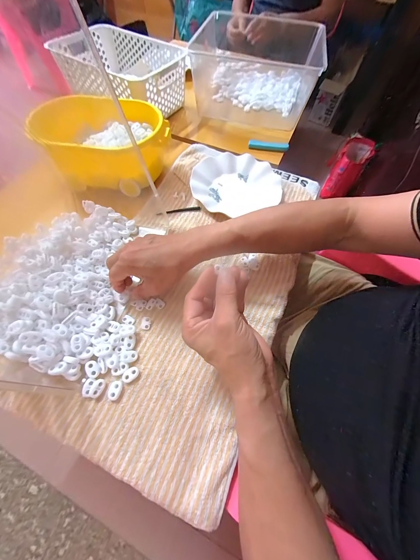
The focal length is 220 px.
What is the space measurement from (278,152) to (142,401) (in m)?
0.603

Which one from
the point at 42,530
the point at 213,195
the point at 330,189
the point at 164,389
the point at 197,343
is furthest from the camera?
the point at 330,189

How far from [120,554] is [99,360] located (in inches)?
26.60

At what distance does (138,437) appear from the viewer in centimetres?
26.3

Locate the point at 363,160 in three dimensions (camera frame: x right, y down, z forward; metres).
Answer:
(0.736, -0.570, 1.032)

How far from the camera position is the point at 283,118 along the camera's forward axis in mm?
628

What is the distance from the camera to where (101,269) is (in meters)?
0.350

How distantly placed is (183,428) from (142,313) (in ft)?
0.534

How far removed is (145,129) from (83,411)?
1.637 feet

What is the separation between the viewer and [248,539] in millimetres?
188

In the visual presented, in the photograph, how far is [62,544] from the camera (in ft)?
1.905

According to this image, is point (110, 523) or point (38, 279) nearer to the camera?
point (38, 279)

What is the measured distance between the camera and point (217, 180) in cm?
47.3

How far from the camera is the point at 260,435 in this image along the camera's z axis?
19.9 cm

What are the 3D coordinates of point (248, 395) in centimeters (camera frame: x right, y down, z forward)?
(3.6, 10.8, 20.0)

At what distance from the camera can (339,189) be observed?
3.840 feet

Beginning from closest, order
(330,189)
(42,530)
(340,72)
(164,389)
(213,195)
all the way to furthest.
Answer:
(164,389) → (213,195) → (42,530) → (330,189) → (340,72)

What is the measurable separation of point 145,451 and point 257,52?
1.405 m

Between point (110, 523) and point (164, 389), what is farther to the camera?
point (110, 523)

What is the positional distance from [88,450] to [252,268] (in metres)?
0.333

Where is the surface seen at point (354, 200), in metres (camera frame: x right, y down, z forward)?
(0.201, -0.110, 0.300)

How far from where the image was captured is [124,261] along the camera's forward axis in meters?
0.271

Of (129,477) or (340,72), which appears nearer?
(129,477)
